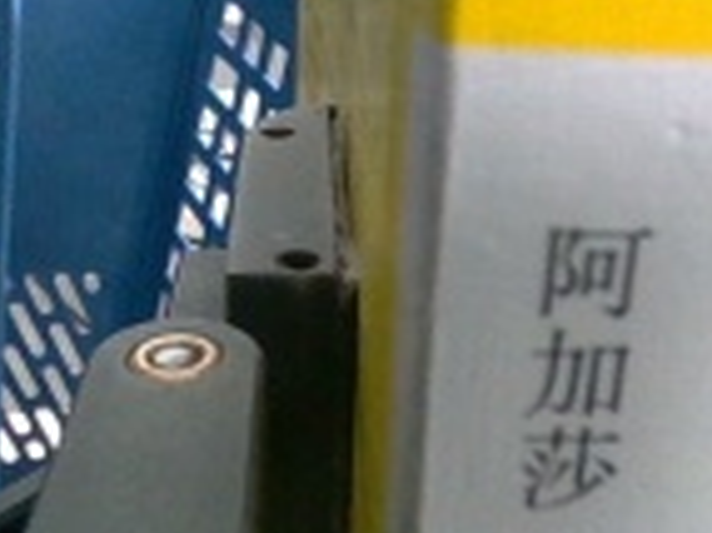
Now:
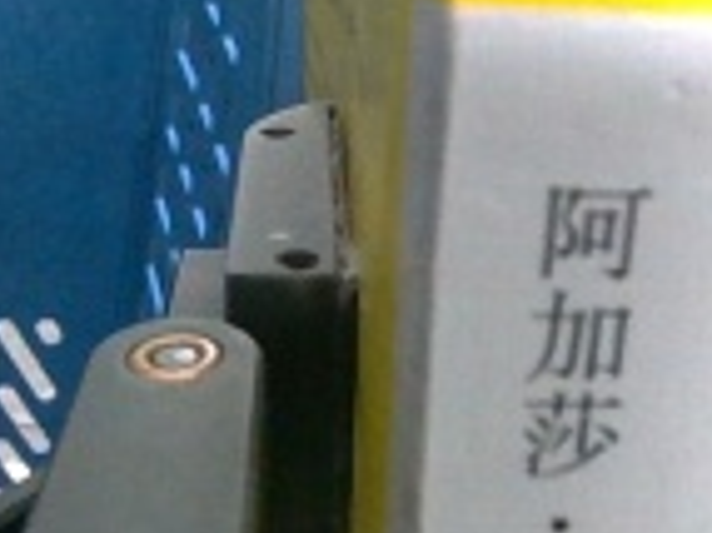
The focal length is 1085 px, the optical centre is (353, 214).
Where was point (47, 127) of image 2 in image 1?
out of view
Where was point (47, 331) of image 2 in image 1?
out of view
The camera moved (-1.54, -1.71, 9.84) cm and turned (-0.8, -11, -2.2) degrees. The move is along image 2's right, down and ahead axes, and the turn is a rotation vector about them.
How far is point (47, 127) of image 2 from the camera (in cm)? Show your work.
Same point in image 1: out of view, so can't triangulate
Estimated depth ≈ 25.5 cm
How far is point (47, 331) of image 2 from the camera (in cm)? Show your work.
Same point in image 1: out of view, so can't triangulate
Estimated depth ≈ 28.3 cm
